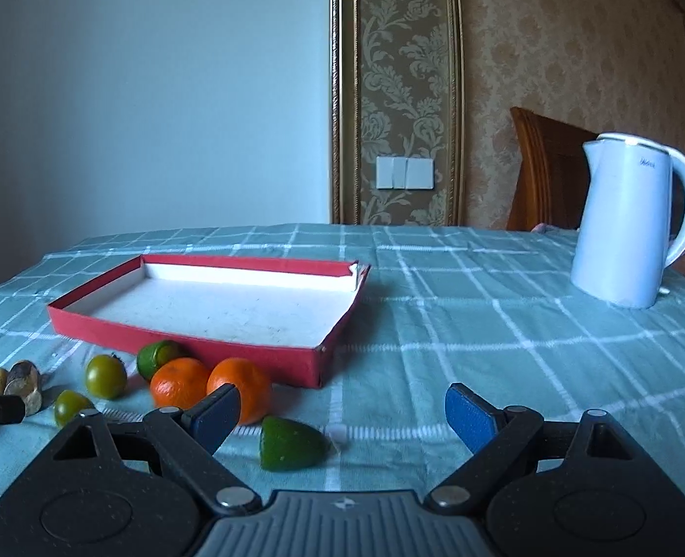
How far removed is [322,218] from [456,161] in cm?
44.2

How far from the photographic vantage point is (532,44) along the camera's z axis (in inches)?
40.73

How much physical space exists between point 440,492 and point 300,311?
33.4cm

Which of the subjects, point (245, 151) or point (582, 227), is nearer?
point (582, 227)

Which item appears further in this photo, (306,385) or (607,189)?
(607,189)

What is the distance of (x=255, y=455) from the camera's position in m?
0.198

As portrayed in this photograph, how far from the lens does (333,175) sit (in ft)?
3.112

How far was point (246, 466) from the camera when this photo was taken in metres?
0.189

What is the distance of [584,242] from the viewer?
0.451m

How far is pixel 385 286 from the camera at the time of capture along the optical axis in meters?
0.456

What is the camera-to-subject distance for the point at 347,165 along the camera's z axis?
0.951m

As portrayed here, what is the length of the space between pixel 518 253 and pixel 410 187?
48.4 cm

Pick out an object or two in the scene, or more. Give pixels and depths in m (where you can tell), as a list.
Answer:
- white electric kettle [627, 219]: 0.382 m
- oranges [240, 381]

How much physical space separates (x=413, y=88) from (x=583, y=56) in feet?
3.109

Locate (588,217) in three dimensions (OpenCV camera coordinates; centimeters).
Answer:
(35.7, -9.4, 44.4)

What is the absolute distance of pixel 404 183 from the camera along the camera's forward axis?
1012 millimetres

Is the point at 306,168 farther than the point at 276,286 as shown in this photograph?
Yes

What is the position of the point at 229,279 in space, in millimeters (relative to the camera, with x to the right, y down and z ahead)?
(-143, 0, 453)
